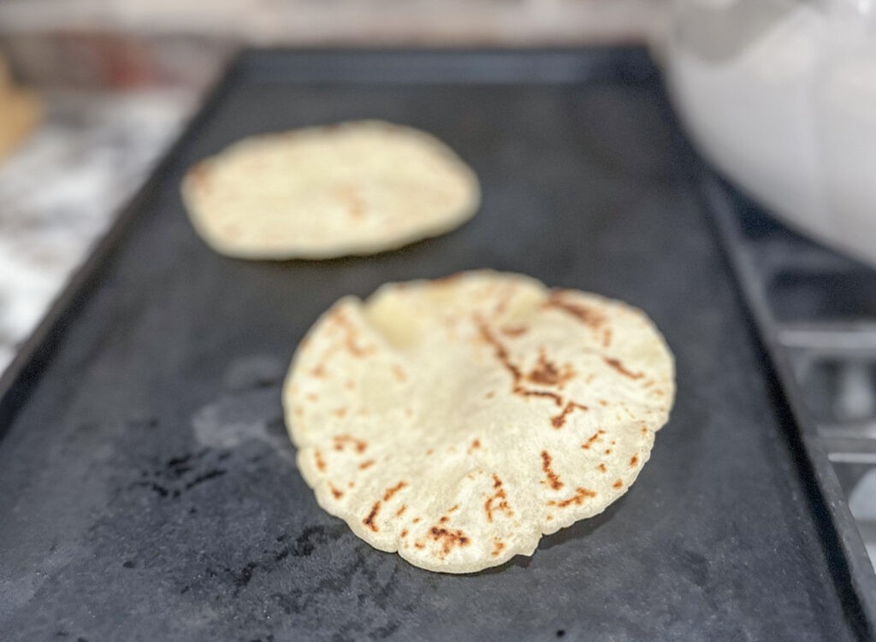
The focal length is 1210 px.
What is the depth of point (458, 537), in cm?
40.2
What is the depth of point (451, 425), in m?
0.440
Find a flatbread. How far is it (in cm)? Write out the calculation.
Location: (475, 413)
Edges: (293, 436), (671, 389)
Size in pixels = √((671 − 293)² + (436 − 389)²) = 381 px
Real size ≈ 14.0 cm
Depth = focal length × real size / size in pixels = 1210 × 14.0 / 381 = 44.5 cm
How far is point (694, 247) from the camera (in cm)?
53.9
